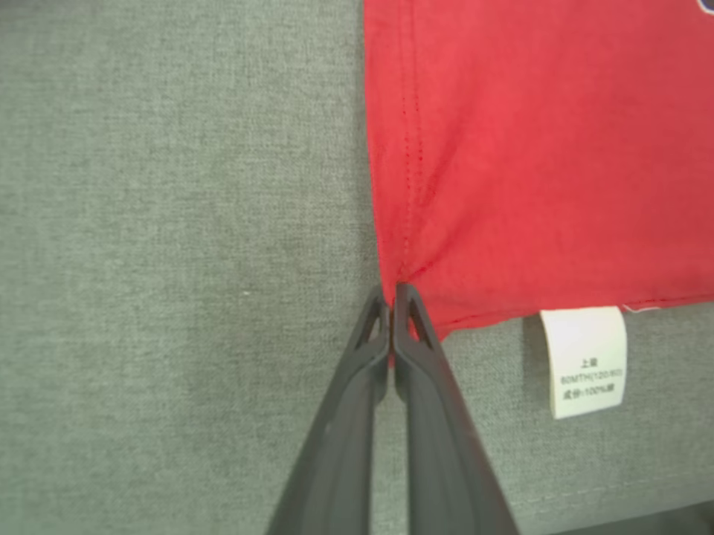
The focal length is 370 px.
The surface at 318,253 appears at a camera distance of 11 cm.
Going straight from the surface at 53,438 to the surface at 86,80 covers 10 cm.
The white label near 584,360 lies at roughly 11 cm from the camera.
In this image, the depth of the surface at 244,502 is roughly 10 cm.
